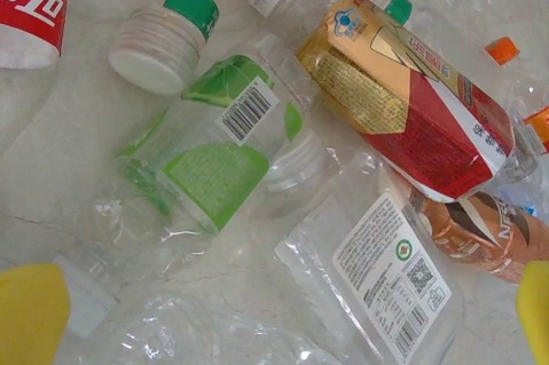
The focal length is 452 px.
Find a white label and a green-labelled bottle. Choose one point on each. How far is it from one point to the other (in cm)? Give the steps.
White label: pixel (388, 270), depth ≈ 26.1 cm
Green-labelled bottle: pixel (214, 149), depth ≈ 20.1 cm
Offset in the image plane ≈ 11.8 cm
Depth offset = 26.1 - 20.1 = 6.0 cm
Straight-line distance = sqrt(offset in the image plane^2 + depth offset^2) = sqrt(11.8^2 + 6.0^2) = 13.2 cm
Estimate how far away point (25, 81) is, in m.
0.174
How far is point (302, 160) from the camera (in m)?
0.246
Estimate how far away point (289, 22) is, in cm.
27.3
